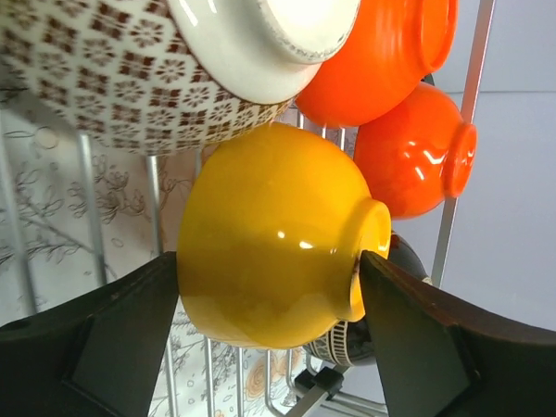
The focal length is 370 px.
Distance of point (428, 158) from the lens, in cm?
About 23.3 centimetres.
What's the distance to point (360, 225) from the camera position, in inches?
About 5.2 inches.
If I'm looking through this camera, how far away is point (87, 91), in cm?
About 9.3 centimetres.
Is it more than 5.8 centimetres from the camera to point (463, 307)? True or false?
True.
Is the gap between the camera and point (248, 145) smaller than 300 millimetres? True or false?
True.
